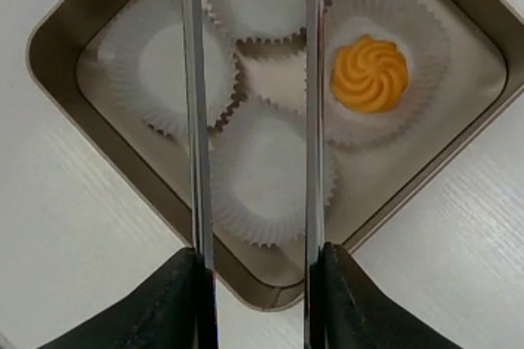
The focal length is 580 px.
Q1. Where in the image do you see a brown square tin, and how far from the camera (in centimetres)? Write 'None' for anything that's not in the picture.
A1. (52, 62), 30.0 cm

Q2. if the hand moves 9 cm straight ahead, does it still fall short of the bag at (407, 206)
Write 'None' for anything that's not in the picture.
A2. None

